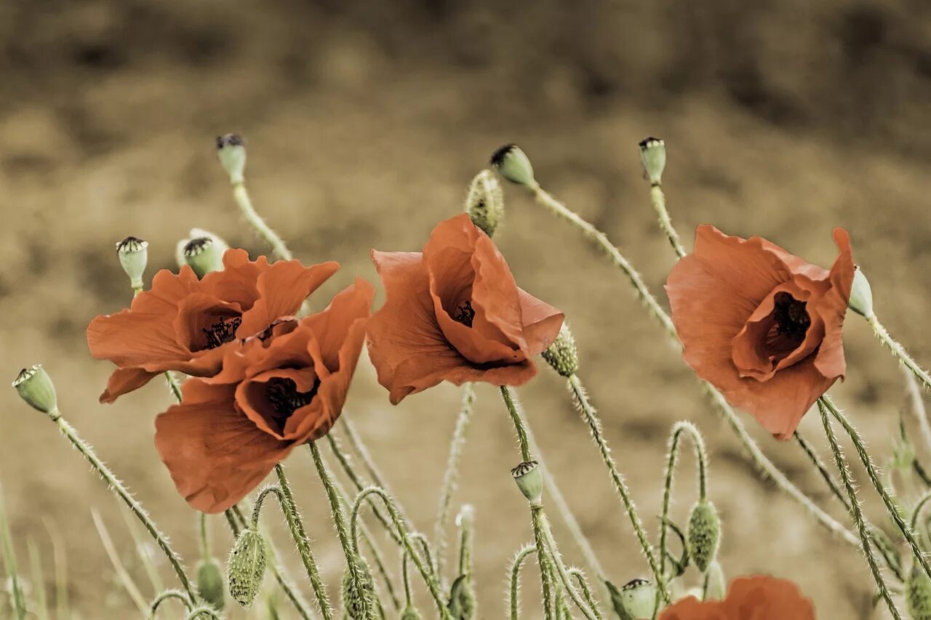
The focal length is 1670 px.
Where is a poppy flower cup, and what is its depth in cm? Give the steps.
Position in the image: (198, 317)
Opposite edges: (97, 357), (335, 262)
Span in pixels = √((335 − 97)² + (357 − 262)²) = 256 px
Actual span ≈ 7.1 cm
Distance = focal length × actual span / span in pixels = 1670 × 7.1 / 256 = 46.3 cm
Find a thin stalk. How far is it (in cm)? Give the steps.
Position in the image: (857, 510)
Opposite edges: (820, 398), (894, 618)
Span in pixels = √((894 − 820)² + (618 − 398)²) = 232 px
Actual span ≈ 6.4 cm
Distance = focal length × actual span / span in pixels = 1670 × 6.4 / 232 = 46.1 cm
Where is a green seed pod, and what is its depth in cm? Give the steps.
Position in the image: (246, 567)
Opposite edges: (242, 605), (250, 529)
Span in pixels = √((250 − 242)² + (605 − 529)²) = 76 px
Actual span ≈ 2.2 cm
Distance = focal length × actual span / span in pixels = 1670 × 2.2 / 76 = 48.3 cm
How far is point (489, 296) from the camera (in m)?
0.444
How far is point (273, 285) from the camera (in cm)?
45.5
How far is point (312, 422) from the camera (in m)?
0.425
